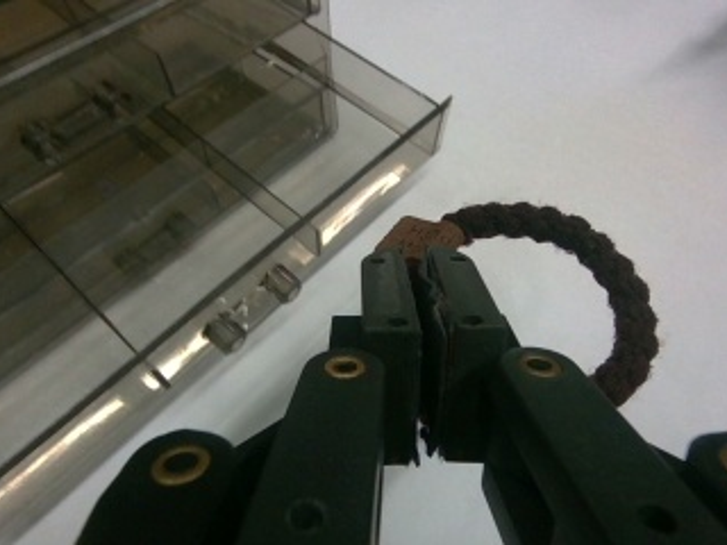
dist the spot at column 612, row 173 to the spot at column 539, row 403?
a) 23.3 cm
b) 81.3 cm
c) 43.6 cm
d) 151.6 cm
a
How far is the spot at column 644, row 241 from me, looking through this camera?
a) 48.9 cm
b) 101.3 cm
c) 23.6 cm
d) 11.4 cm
c
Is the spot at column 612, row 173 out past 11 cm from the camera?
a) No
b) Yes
b
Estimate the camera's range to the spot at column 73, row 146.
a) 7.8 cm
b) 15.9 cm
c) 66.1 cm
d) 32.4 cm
b
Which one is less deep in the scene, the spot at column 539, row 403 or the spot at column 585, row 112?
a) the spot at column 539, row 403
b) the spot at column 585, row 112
a
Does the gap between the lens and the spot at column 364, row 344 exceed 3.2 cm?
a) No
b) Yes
b
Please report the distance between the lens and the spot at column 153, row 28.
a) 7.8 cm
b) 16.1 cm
b
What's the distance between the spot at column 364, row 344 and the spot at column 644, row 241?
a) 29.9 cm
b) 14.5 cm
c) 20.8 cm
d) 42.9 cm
c
